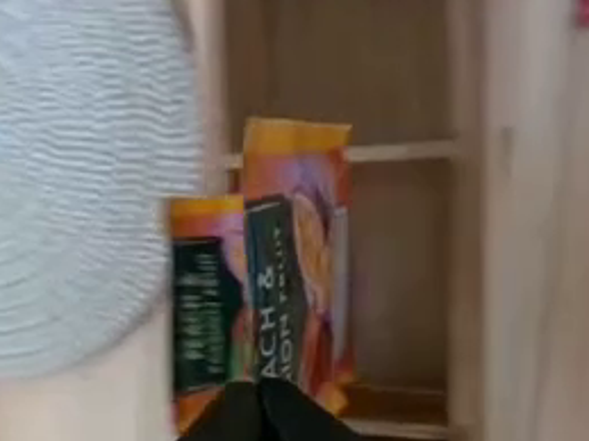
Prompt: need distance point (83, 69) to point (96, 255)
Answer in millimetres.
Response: 70

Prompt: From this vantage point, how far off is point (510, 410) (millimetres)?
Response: 244

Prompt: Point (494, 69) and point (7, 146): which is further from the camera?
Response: point (7, 146)

